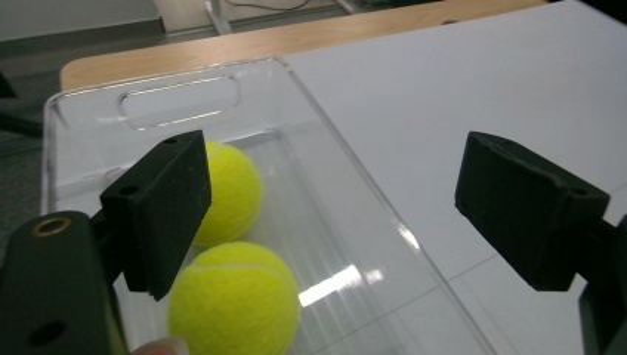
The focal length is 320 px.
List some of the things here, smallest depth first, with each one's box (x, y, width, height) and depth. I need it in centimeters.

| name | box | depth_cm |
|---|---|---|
| yellow tennis ball | [169, 241, 131, 114] | 14.5 |
| yellow tennis ball | [194, 142, 69, 105] | 19.7 |
| clear plastic bin | [43, 59, 449, 296] | 21.5 |

